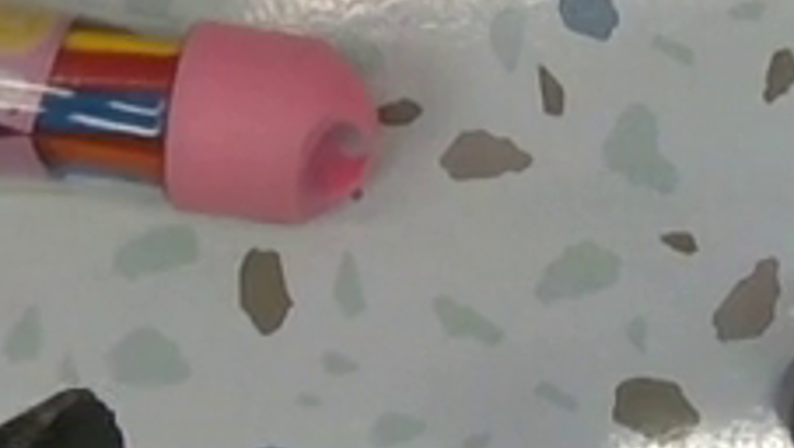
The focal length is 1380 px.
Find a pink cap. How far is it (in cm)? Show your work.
Pixel: (271, 120)
Opposite edges: (168, 111), (376, 141)
Apparent span = sqrt((376 - 168)^2 + (141 - 111)^2) = 210 px
Real span: about 4.5 cm
Distance = focal length * real span / apparent span = 1380 * 4.5 / 210 = 29.6 cm
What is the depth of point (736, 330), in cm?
33.0
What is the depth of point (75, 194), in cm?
32.8
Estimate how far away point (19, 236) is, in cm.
32.9
